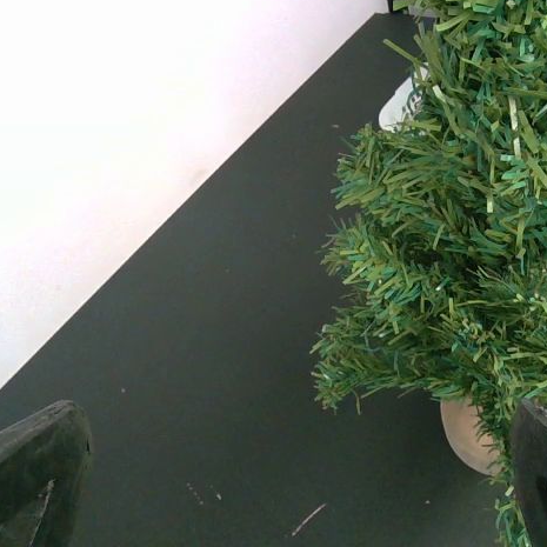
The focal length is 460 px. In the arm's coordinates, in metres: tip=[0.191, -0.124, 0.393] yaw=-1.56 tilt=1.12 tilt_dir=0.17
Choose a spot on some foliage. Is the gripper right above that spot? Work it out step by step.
Foliage: pixel (504, 253)
Where the gripper would land: below the image
Offset right in the image ≈ 0.062 m
Offset up in the image ≈ 0.089 m
Image right, in the arm's axes = (cos(yaw), sin(yaw)) = (cos(-1.56), sin(-1.56)) = (0.011, -1.000)
Image up, in the arm's axes = (-sin(yaw), cos(yaw)) = (1.000, 0.011)
Move = offset right × image right + offset up × image up = 0.062 × (0.011, -1.000) + 0.089 × (1.000, 0.011) = (0.090, -0.061) m
New position = tip + move = (0.191, -0.124) + (0.090, -0.061) = (0.281, -0.185) m
Length of the move = √(0.090² + (-0.061)²) = 0.109 m
Lined up (within 0.02 m)? 0.109 ≥ 0.02, so no
